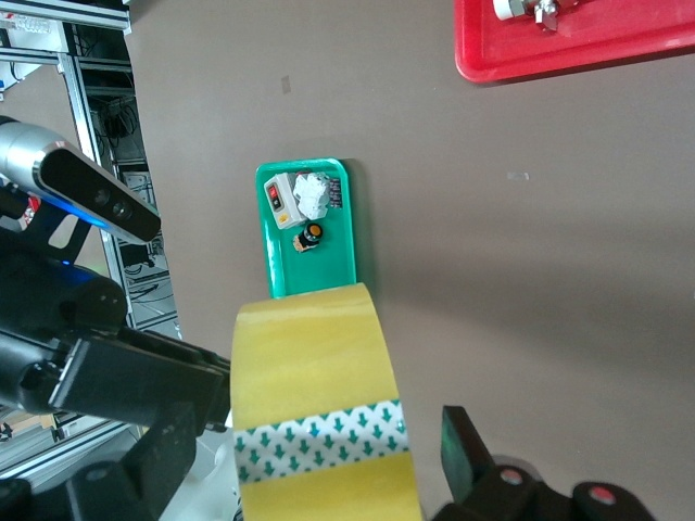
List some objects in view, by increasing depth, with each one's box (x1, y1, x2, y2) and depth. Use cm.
- red tray: [454, 0, 695, 82]; 52.7 cm
- green tray: [256, 157, 356, 298]; 81.2 cm

